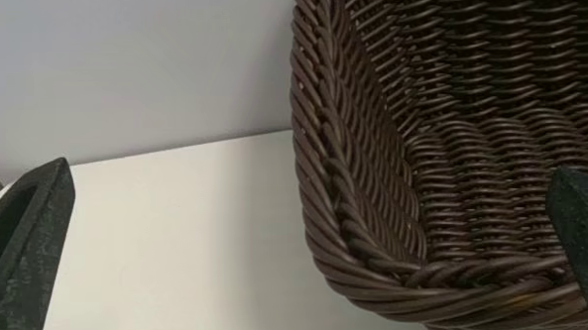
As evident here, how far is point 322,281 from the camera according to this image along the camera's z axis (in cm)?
29.8

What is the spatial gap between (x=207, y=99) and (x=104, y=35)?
0.07m

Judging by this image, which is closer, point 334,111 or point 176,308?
point 334,111

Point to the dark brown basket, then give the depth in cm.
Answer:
[378, 277], 17.2 cm

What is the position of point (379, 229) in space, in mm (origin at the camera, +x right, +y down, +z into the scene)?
(30, 23, 227)

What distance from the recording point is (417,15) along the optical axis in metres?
0.31

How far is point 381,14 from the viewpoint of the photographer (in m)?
0.30

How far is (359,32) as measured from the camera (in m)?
0.30

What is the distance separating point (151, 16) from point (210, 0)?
33mm

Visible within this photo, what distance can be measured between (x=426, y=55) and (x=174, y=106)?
0.15 metres

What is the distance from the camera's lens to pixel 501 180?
29.8 centimetres

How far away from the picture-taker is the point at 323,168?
0.675 feet

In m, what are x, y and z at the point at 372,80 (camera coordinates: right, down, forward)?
(0.036, -0.039, 0.301)

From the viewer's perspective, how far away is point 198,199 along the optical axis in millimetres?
357

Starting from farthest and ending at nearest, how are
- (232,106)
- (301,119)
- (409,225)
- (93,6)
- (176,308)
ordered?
(232,106) > (93,6) > (176,308) > (409,225) > (301,119)

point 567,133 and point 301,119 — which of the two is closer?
point 301,119

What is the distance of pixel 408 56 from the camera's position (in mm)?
318

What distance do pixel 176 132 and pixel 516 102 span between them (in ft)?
0.63
